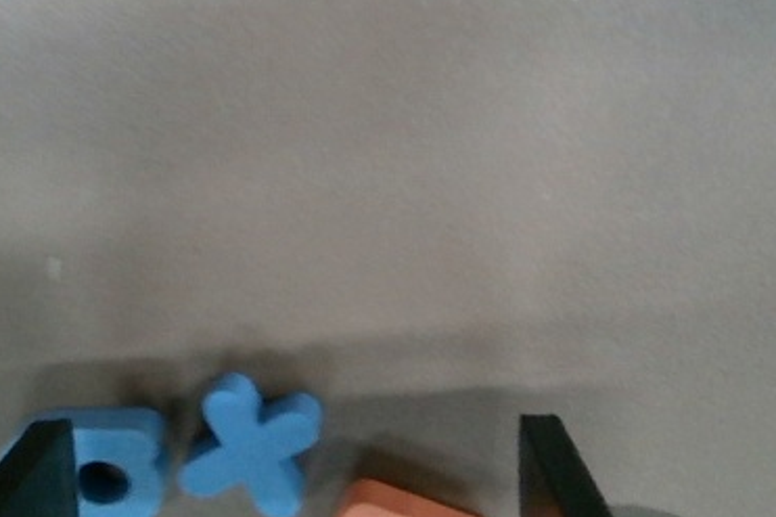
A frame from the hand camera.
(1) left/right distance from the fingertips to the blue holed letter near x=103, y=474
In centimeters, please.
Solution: 3.9 cm to the left to line up with the blue holed letter near x=103, y=474.
